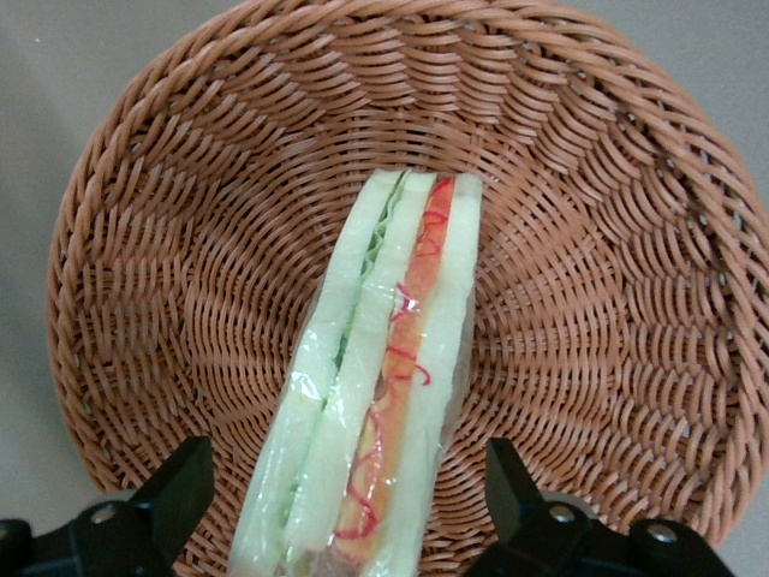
| the wrapped triangular white-bread sandwich seen at (374, 397) sideways distance from gripper | right by 8 mm |
| the round reddish-brown wicker basket seen at (601, 277) lateral offset relative to the gripper | right by 106 mm |
| Up/down to aim the jaws at the wrapped triangular white-bread sandwich seen at (374, 397) (camera frame) | up |
